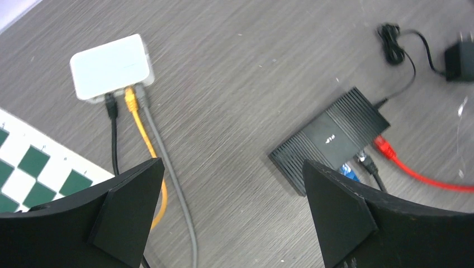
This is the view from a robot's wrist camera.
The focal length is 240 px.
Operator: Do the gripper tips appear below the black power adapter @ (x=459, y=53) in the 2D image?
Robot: yep
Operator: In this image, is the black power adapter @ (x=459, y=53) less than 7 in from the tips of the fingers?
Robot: nope
